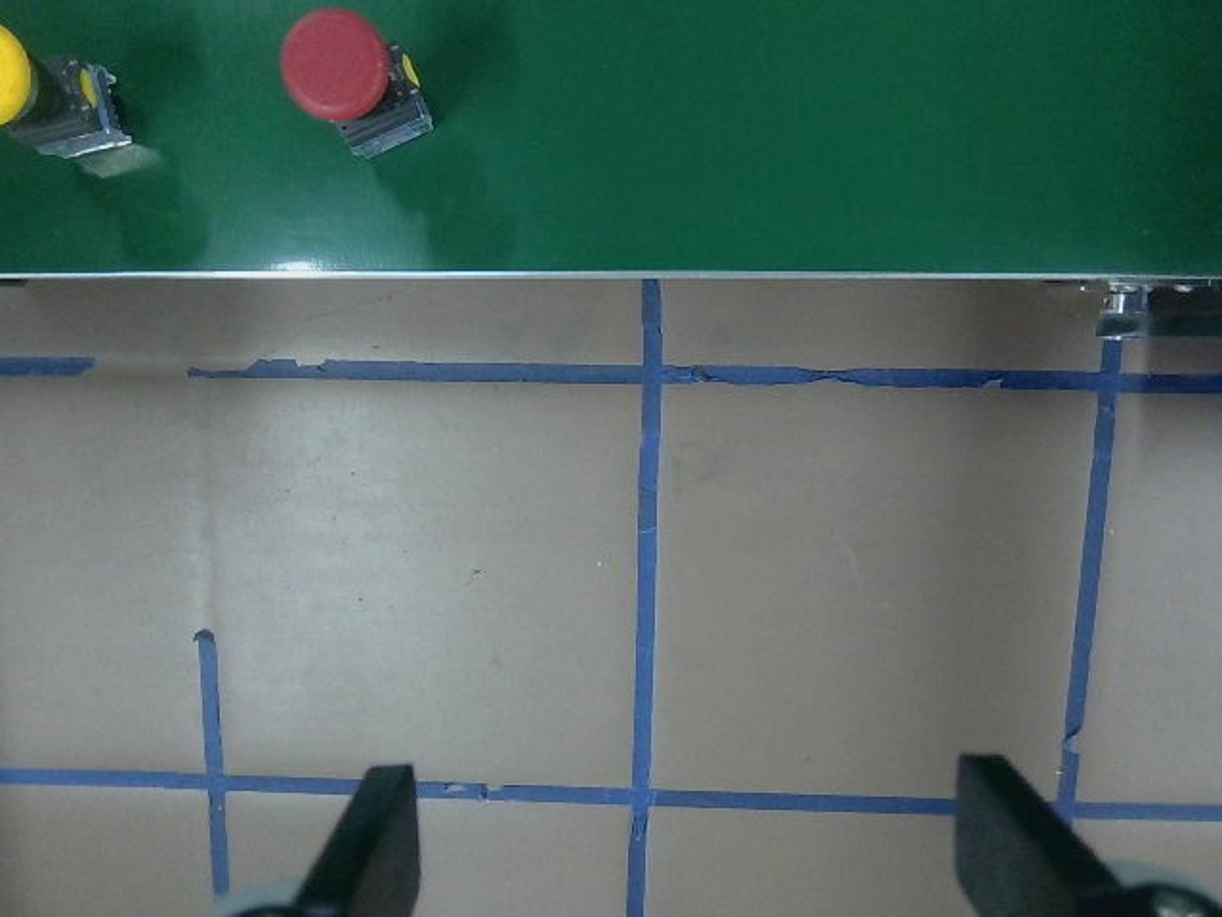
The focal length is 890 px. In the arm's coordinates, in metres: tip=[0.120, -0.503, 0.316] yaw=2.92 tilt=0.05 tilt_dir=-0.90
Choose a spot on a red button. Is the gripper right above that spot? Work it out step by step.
Red button: pixel (333, 56)
Spot straight below the gripper: (661, 516)
Gap right in the picture ≈ -0.119 m
Gap up in the picture ≈ 0.196 m
Picture right, in the arm's axes = (cos(yaw), sin(yaw)) = (cos(2.92), sin(2.92)) = (-0.976, 0.220)
Picture up, in the arm's axes = (-sin(yaw), cos(yaw)) = (-0.220, -0.976)
Move = gap right × picture right + gap up × picture up = -0.119 × (-0.976, 0.220) + 0.196 × (-0.220, -0.976) = (0.073, -0.217) m
New position = tip + move = (0.120, -0.503) + (0.073, -0.217) = (0.193, -0.720) m
Distance to move = √(0.073² + (-0.217)²) = 0.229 m
Lined up (within 0.02 m)? 0.229 ≥ 0.02, so no
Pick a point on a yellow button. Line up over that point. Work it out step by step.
Yellow button: pixel (14, 65)
Spot straight below the gripper: (661, 516)
Gap right in the picture ≈ -0.237 m
Gap up in the picture ≈ 0.196 m
Picture right, in the arm's axes = (cos(yaw), sin(yaw)) = (cos(2.92), sin(2.92)) = (-0.976, 0.220)
Picture up, in the arm's axes = (-sin(yaw), cos(yaw)) = (-0.220, -0.976)
Move = gap right × picture right + gap up × picture up = -0.237 × (-0.976, 0.220) + 0.196 × (-0.220, -0.976) = (0.188, -0.243) m
New position = tip + move = (0.120, -0.503) + (0.188, -0.243) = (0.308, -0.746) m
Distance to move = √(0.188² + (-0.243)²) = 0.307 m
Lined up to begin with (within 0.02 m)? 0.307 ≥ 0.02, so no
